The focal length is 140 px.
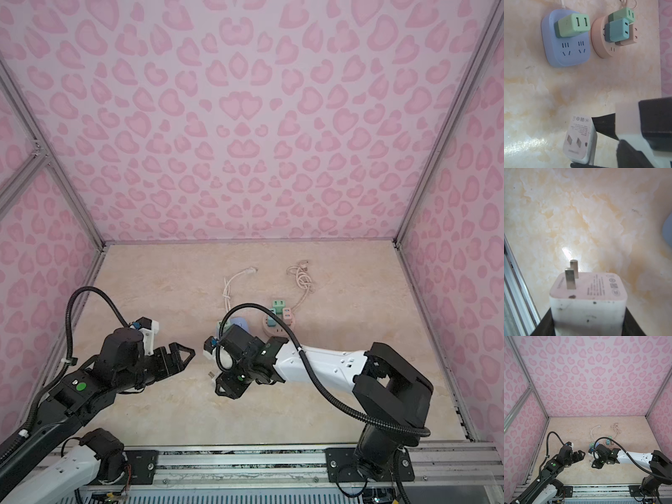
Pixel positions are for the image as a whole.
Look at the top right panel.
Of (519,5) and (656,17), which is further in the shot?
(656,17)

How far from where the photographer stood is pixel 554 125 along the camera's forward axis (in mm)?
257

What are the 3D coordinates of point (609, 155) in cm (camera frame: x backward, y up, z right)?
(-40.0, -17.4, 5.0)

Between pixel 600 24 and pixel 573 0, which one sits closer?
pixel 573 0

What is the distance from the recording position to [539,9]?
228mm

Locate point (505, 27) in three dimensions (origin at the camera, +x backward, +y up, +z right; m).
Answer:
(-0.182, 0.082, -0.126)

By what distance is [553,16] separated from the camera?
0.712ft

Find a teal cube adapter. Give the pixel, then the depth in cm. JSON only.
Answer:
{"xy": [616, 32], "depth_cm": 31.5}

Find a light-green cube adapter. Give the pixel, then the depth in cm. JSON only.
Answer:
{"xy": [572, 28], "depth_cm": 19.4}

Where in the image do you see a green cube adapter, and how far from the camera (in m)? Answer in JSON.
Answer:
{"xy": [620, 14], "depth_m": 0.326}

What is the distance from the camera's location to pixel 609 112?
1.314 ft

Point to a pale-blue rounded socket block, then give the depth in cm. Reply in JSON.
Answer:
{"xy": [565, 56], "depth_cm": 23.7}

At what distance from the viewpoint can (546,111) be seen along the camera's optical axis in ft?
0.80

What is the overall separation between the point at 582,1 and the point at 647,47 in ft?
1.29

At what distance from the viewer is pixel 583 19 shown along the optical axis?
207 mm

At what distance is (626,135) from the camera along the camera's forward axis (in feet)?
0.43

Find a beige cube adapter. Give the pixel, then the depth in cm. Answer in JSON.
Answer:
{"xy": [631, 36], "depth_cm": 34.2}

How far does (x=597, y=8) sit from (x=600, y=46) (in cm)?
10.8

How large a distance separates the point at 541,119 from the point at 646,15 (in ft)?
1.96

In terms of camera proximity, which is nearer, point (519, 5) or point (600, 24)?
point (519, 5)

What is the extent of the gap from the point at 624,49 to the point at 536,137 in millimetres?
369

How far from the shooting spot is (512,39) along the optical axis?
0.628 ft
